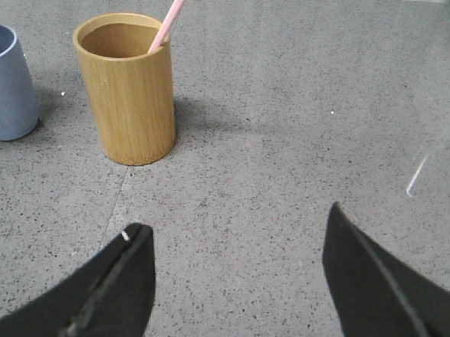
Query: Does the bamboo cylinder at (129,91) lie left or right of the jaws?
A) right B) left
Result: B
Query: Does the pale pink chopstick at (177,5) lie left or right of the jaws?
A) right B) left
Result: B
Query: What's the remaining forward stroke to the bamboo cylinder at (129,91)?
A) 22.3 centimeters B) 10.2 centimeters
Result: A
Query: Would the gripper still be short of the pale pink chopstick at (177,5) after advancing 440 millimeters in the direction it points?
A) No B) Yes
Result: A
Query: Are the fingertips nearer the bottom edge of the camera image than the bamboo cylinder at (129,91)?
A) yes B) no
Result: A
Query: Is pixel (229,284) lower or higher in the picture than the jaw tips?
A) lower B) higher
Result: A
